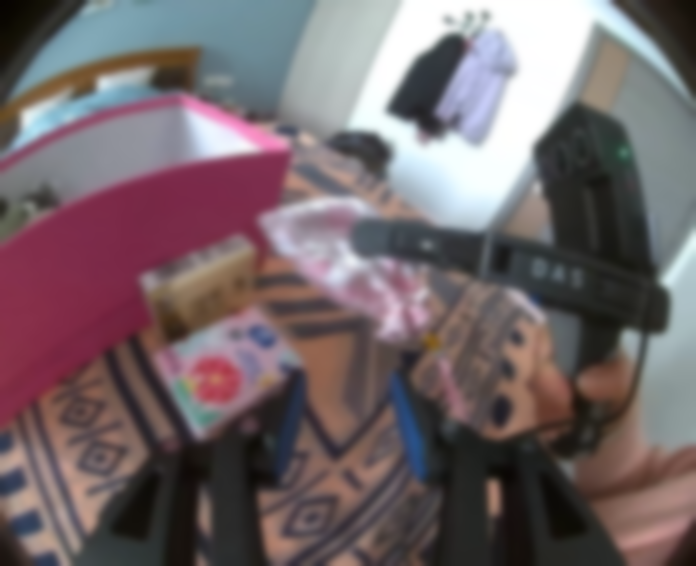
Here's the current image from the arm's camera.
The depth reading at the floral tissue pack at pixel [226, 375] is 127 millimetres.
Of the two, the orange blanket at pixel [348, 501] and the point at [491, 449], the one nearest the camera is the point at [491, 449].
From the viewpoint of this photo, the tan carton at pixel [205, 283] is 135 millimetres away.
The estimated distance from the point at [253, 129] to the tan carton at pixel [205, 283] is 120 millimetres.
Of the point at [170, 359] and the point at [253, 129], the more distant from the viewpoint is the point at [253, 129].
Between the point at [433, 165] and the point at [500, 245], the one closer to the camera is the point at [500, 245].
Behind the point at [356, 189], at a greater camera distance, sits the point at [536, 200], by 640 millimetres.
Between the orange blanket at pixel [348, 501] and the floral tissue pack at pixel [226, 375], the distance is 100 millimetres.
